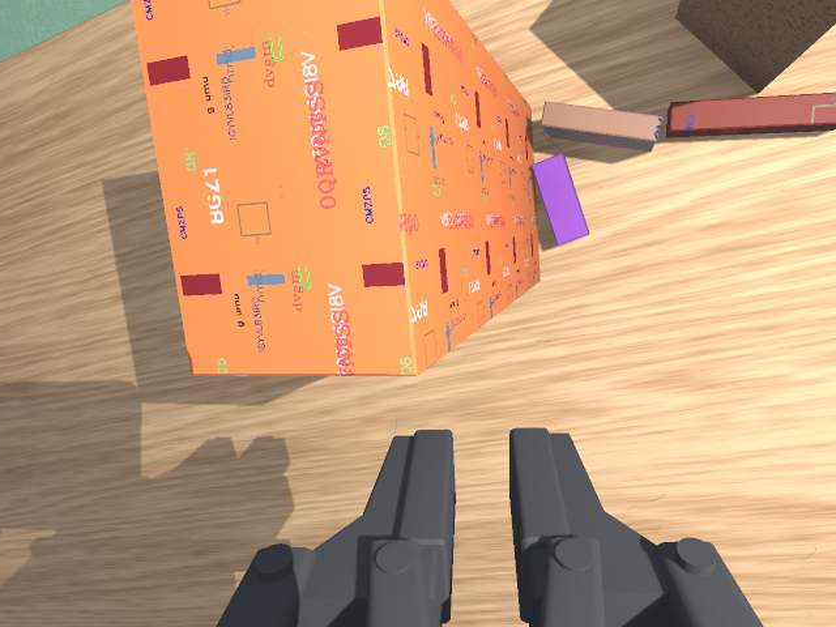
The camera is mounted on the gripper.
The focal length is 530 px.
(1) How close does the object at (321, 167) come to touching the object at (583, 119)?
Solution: 11 mm
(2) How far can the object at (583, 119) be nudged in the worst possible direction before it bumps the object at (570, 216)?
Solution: 10 mm
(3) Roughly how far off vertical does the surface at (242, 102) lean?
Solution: 90 degrees
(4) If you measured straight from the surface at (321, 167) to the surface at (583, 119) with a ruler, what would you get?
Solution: 190 mm
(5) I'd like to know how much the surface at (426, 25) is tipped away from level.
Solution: 90 degrees
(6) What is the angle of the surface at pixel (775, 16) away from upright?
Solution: 0 degrees
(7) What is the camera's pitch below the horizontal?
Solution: 67 degrees
